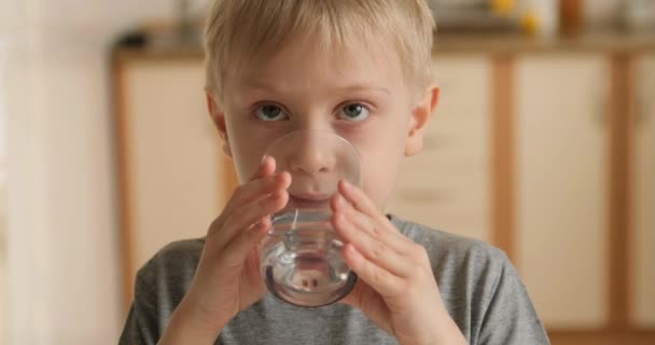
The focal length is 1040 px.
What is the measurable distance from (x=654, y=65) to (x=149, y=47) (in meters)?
1.57

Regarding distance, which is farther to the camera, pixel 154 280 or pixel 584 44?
pixel 584 44

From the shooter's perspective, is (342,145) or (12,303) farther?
(12,303)

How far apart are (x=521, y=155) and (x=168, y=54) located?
1.15 metres

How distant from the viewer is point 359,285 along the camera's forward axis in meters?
1.00

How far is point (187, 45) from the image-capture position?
3.25m

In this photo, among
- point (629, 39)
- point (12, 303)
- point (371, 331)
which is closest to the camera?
point (371, 331)

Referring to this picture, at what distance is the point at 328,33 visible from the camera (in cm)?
103

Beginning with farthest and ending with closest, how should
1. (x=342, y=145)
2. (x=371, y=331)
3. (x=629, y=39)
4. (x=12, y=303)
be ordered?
(x=629, y=39) > (x=12, y=303) > (x=371, y=331) > (x=342, y=145)

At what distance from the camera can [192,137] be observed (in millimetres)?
3271

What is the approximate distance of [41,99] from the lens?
2459 mm

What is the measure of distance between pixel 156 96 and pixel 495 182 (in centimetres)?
110

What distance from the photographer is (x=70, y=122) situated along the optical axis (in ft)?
8.87

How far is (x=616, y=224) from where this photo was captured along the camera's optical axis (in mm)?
3309

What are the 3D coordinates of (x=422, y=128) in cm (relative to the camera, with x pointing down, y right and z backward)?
(-5, 11, -122)

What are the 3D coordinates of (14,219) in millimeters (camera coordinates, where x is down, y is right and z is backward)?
(102, -682, -2270)

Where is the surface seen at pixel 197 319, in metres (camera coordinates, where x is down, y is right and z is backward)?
(0.14, -0.13, -1.02)

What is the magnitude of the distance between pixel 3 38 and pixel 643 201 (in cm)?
202

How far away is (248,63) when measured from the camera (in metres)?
1.06

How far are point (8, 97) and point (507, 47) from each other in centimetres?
158

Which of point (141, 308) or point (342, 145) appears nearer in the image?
point (342, 145)

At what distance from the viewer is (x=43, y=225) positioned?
2447 millimetres

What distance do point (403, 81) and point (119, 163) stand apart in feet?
7.59
